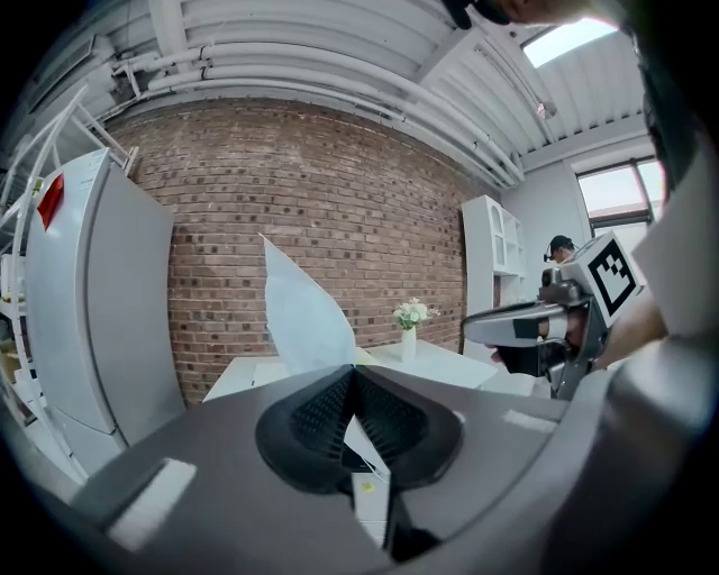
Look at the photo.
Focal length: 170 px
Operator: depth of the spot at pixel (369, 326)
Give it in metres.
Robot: 1.07 metres
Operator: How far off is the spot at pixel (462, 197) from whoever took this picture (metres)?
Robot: 1.51 metres
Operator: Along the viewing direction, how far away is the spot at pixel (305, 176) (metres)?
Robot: 0.92 metres
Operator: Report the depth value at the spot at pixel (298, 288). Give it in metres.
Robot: 0.13 metres
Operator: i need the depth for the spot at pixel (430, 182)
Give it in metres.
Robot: 1.33 metres
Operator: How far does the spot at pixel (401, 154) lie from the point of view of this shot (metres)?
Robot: 1.22 metres
